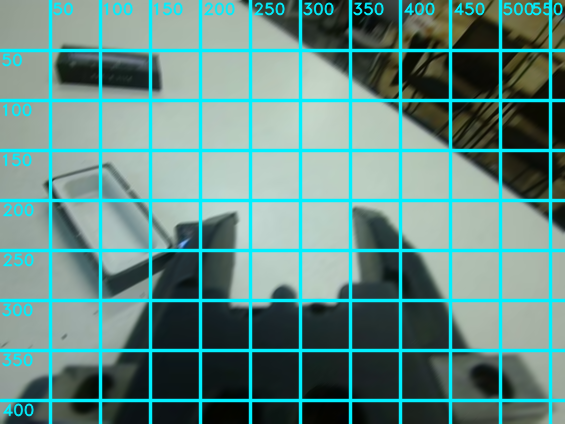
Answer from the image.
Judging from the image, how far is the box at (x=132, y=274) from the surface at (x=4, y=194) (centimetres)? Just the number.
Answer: 13.5
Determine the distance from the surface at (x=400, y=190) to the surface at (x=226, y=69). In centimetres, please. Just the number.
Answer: 34.8
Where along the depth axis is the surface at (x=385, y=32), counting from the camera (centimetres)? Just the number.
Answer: 238.0
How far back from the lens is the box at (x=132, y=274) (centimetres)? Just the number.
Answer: 18.1
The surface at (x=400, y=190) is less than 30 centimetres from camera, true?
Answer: nope
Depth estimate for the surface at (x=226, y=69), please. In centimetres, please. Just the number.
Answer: 44.3
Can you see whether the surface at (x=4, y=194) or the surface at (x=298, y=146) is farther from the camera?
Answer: surface at (x=298, y=146)
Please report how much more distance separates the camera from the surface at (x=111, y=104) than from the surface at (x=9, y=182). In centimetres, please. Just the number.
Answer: 9.6
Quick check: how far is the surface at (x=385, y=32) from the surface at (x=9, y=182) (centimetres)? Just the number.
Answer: 299.4
